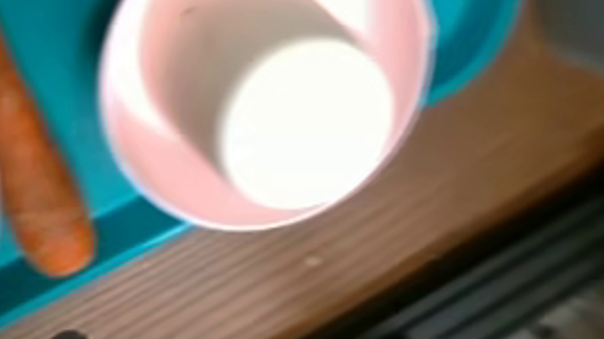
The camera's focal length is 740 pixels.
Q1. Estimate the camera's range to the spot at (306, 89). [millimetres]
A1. Maybe 210 mm.

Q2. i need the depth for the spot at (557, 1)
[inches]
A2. The camera is 12.9 in from the spot at (557, 1).

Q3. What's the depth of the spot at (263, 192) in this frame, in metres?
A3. It's 0.220 m away.

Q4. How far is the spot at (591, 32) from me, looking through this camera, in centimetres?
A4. Estimated at 32.2 cm.

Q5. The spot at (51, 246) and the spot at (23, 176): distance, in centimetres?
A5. About 3.0 cm, straight-line.

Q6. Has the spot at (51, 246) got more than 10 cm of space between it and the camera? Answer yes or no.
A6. yes

